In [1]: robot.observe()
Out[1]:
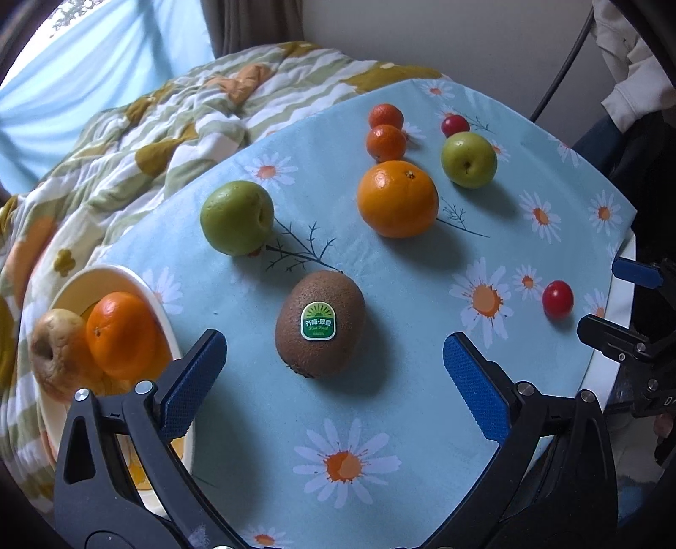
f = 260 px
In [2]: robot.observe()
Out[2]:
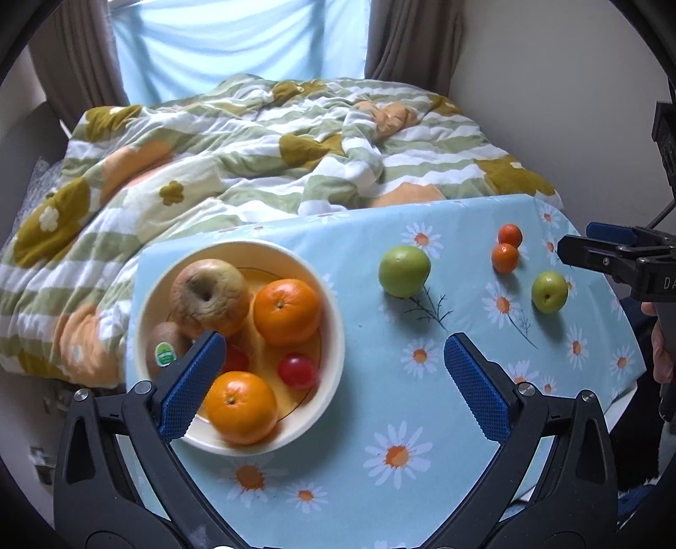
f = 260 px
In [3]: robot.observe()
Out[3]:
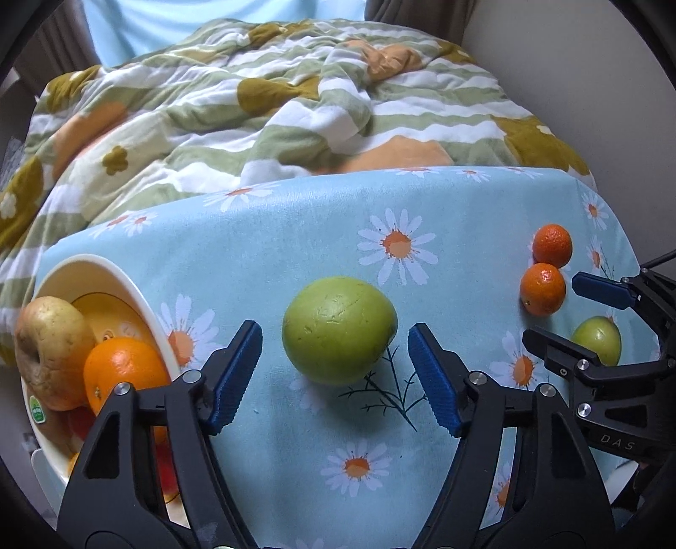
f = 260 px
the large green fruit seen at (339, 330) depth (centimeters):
10
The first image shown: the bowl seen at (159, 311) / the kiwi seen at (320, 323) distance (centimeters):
10
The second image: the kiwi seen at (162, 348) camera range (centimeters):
18
